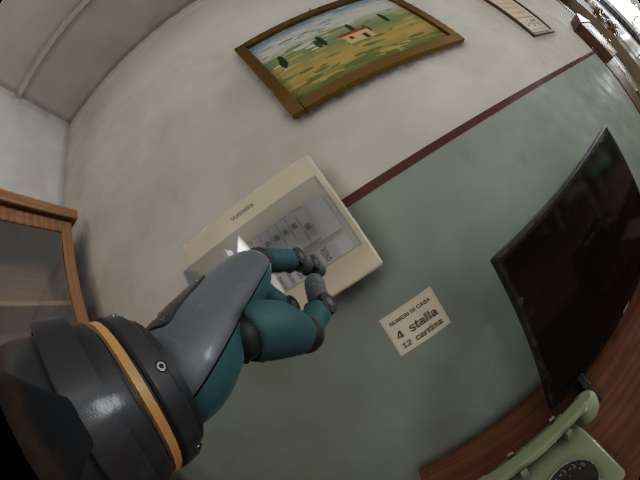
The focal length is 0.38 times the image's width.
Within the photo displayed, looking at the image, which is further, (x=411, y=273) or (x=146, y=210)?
(x=146, y=210)

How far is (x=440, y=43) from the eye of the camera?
1.532 feet

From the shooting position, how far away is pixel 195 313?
0.076m

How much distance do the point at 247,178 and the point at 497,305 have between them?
619 millimetres

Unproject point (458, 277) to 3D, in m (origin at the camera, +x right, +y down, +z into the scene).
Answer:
(0.275, 0.074, 0.419)

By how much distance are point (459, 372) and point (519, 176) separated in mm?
464

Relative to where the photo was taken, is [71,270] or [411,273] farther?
[71,270]

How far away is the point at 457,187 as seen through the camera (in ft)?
1.444

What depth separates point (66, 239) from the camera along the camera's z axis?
510 mm

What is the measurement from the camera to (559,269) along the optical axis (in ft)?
0.852

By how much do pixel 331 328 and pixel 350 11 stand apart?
962mm

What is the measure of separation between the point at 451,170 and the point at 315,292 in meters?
0.441

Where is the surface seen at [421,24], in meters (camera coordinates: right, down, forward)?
(0.328, -0.696, 0.503)

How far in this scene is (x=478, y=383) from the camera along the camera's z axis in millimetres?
376

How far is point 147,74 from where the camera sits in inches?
27.65

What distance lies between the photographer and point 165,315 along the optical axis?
7.6 cm

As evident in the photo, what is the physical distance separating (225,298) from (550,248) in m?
0.458

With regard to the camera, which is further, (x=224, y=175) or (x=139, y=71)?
(x=139, y=71)

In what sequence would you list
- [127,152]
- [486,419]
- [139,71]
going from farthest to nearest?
[139,71]
[127,152]
[486,419]

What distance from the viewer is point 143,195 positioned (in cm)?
58.1

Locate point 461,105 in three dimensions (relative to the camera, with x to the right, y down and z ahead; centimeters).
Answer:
(35.2, -33.5, 46.0)

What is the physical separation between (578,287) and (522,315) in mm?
156

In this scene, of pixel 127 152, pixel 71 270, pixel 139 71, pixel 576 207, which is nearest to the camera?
pixel 576 207
